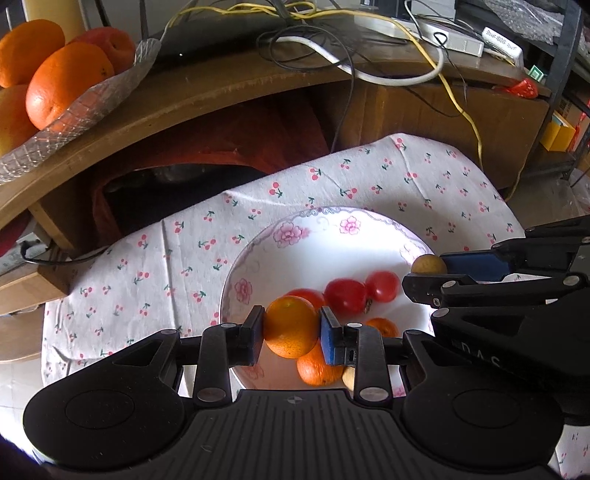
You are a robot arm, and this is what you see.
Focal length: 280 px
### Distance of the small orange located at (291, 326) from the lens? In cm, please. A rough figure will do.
14 centimeters

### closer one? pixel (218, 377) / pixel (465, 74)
Pixel (218, 377)

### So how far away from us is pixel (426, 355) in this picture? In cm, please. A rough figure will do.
8 centimeters

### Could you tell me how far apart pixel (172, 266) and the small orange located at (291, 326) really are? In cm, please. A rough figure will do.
17 centimeters

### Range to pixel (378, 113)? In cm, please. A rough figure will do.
29 centimeters

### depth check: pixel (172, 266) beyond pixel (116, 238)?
No

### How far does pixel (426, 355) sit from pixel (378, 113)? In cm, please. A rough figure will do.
30 centimeters

